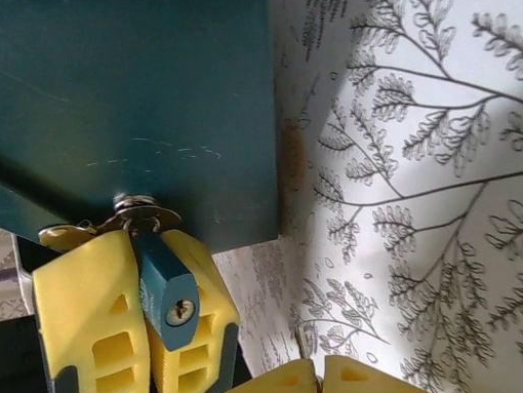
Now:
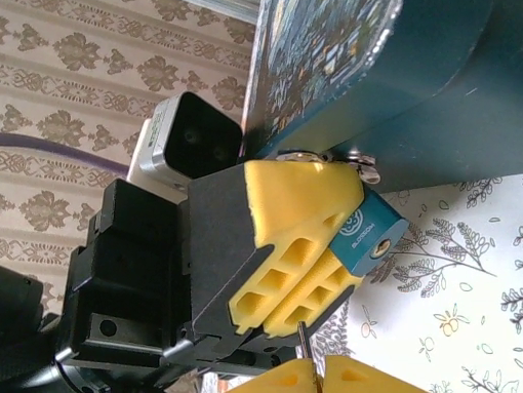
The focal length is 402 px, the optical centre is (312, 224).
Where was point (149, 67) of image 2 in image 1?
hidden
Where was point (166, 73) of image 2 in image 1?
hidden
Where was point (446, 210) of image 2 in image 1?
[332, 269]
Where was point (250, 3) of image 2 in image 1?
hidden
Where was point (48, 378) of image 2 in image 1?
out of view
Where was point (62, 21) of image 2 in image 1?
out of view
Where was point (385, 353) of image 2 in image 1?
out of view
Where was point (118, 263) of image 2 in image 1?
moved
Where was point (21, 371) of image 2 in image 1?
out of view
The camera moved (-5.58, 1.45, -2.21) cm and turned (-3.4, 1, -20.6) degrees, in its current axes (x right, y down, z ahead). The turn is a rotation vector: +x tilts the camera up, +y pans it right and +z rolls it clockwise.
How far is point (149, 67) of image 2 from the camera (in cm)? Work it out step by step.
In image 1: hidden, so can't triangulate
Depth by eye ≈ 73.9 cm
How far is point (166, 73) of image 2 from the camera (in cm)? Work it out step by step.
In image 1: hidden, so can't triangulate
Depth by eye ≈ 75.0 cm
